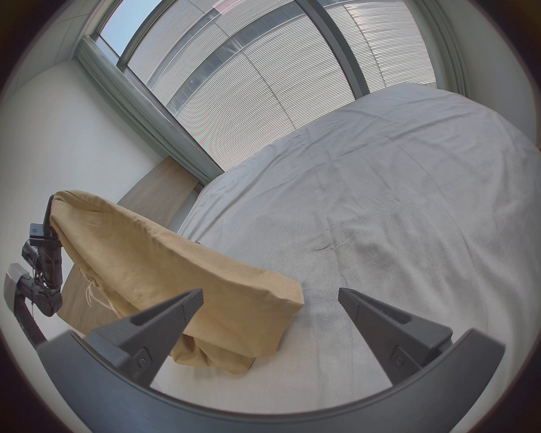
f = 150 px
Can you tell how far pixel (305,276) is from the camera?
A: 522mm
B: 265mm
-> B
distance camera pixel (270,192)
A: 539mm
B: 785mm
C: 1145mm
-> A
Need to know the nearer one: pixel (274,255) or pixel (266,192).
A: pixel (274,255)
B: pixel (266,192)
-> A
